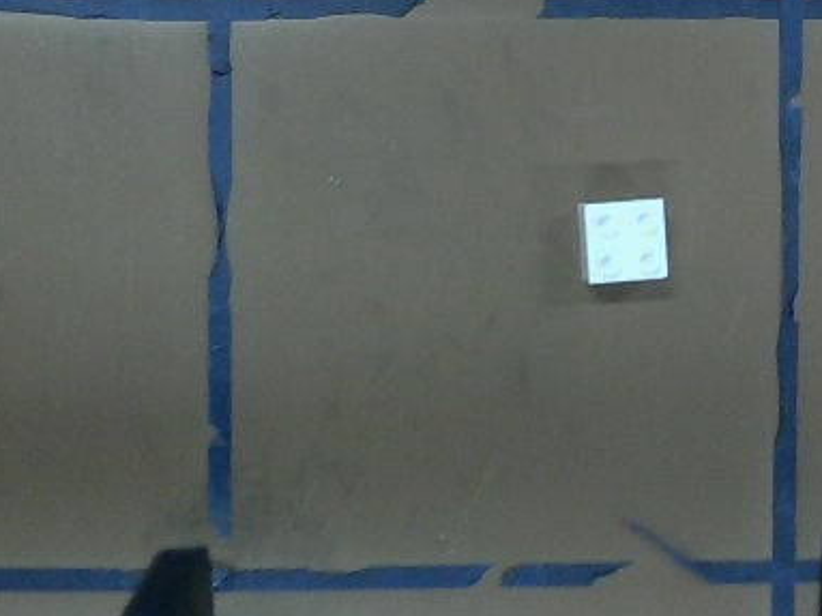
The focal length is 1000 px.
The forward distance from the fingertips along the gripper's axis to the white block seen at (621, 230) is 24.1 centimetres.
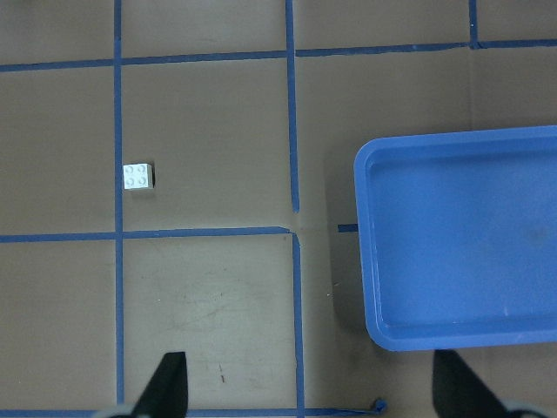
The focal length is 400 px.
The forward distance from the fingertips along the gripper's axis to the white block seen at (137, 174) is 39.2 centimetres.
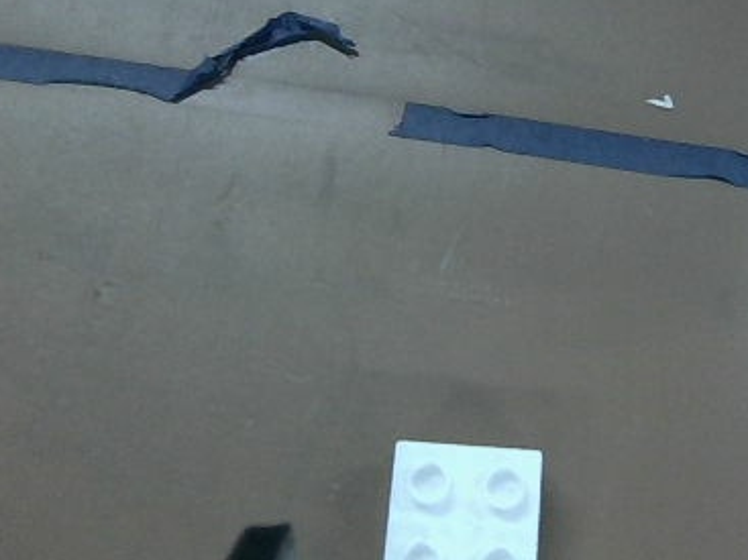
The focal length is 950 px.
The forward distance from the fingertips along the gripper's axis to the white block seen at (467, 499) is 4.0 centimetres.
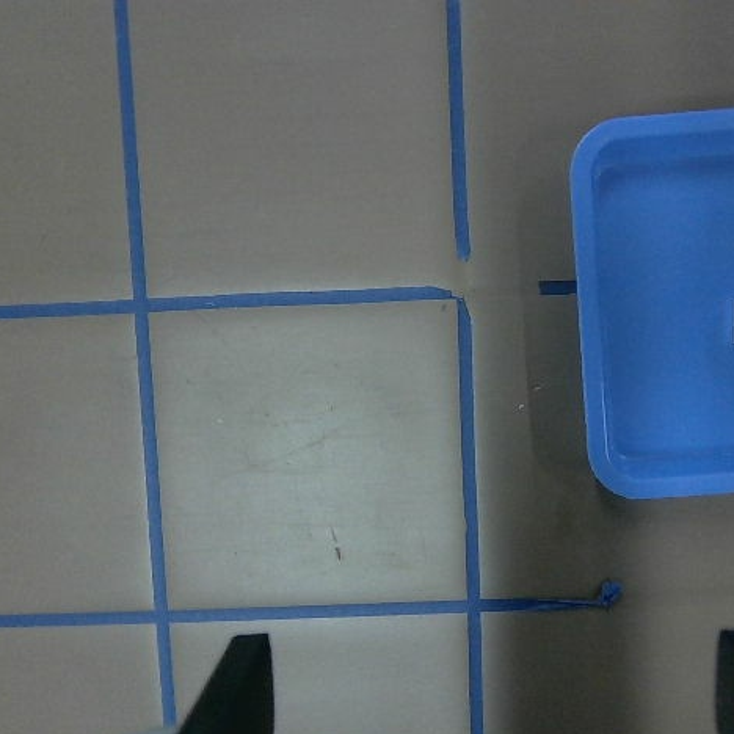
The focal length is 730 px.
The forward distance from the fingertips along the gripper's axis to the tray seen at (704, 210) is 39.0 centimetres.
